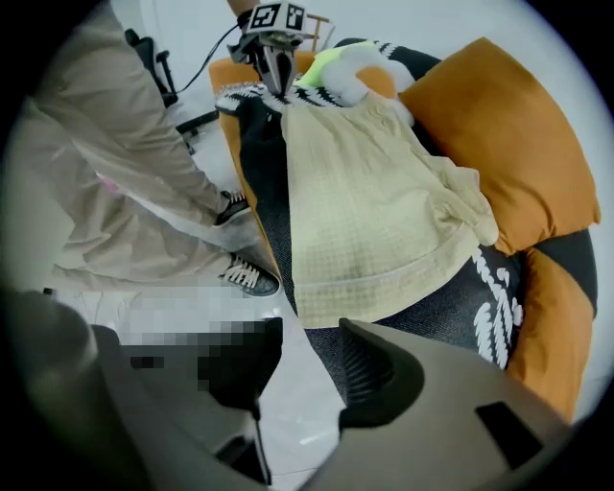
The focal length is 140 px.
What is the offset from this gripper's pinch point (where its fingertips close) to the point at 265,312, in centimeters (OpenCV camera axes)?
(-15.5, 19.2, 39.0)

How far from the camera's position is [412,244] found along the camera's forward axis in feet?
0.52

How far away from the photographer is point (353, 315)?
14.1 centimetres

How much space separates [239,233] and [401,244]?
1.964 ft

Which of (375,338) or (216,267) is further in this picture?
(216,267)

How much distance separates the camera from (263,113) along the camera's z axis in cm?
25.2

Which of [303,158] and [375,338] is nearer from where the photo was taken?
[375,338]

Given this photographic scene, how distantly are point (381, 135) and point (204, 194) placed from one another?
1.773 feet

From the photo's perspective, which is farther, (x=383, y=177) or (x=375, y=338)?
(x=383, y=177)

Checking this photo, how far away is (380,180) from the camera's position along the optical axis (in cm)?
19.5

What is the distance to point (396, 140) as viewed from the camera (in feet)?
0.81

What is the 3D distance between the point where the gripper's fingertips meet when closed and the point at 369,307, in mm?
78

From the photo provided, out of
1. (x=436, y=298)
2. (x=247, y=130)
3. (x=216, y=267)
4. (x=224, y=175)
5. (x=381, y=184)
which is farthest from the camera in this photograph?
(x=224, y=175)

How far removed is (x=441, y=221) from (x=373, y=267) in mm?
134

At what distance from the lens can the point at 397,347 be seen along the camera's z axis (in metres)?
0.06

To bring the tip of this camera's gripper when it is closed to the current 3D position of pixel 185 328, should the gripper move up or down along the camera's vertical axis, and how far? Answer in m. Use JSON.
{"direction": "down", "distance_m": 0.287}

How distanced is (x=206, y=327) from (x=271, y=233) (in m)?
0.56

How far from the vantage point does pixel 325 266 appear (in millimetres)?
160

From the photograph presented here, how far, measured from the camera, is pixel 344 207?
0.18 meters

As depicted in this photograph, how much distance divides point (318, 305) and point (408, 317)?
0.341 feet

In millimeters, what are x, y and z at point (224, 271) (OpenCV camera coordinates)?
(-258, 80, 405)

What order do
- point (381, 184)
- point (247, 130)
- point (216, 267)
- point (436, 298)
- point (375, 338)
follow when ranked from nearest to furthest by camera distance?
1. point (375, 338)
2. point (436, 298)
3. point (381, 184)
4. point (247, 130)
5. point (216, 267)

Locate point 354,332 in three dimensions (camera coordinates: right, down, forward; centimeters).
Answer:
(2.9, 5.6, 8.4)

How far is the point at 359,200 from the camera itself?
0.18 metres

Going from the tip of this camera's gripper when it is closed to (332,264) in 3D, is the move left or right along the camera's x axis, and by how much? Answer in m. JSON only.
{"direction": "right", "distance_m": 0.033}

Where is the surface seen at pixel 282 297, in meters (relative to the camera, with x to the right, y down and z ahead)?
(-0.099, 0.193, 0.517)

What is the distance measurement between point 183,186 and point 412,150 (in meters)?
0.61
